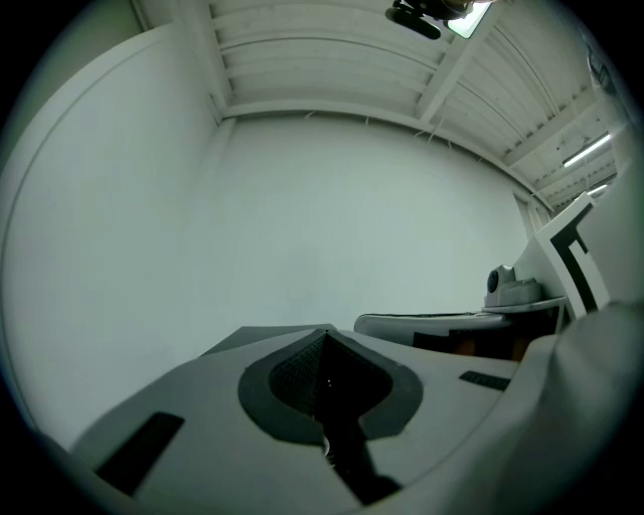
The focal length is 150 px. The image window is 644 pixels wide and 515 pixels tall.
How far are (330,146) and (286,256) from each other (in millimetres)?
949

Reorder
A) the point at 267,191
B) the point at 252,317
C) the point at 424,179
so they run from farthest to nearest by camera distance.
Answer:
the point at 424,179 > the point at 267,191 > the point at 252,317

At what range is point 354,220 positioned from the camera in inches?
37.27

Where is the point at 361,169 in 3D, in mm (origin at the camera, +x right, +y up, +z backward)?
(283, 657, -1045)

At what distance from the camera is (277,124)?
1.073 meters

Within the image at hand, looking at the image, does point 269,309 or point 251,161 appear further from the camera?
point 251,161

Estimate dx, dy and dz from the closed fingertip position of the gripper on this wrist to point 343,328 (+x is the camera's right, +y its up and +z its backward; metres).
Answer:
(0.101, -0.359, -0.698)

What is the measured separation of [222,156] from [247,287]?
1.038 metres

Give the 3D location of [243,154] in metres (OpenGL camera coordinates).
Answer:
(-0.625, 0.783, -0.959)

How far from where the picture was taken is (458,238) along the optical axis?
3.436ft

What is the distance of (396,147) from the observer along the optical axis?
1.159 m

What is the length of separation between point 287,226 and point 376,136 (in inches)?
47.67

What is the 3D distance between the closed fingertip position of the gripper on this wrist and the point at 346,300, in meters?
0.769

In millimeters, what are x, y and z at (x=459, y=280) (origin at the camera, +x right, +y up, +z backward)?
(1079, -195, -972)

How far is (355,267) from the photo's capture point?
88.7cm

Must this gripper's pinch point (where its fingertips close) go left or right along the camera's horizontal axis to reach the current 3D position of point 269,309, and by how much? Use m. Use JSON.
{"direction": "left", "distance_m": 0.309}

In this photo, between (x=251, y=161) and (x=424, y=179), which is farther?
(x=424, y=179)

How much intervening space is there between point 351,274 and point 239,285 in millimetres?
642

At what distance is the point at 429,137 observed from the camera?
1227 mm

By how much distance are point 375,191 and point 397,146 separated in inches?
26.34

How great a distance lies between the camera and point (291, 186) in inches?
37.07

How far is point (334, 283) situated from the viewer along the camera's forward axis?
0.853 m

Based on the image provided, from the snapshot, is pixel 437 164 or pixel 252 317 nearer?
pixel 252 317

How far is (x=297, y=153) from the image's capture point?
1.011 meters

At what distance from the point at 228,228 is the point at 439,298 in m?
1.486

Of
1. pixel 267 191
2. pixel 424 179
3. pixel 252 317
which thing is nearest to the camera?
pixel 252 317

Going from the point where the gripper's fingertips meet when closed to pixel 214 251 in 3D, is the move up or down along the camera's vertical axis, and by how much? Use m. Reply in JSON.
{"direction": "up", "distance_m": 0.077}
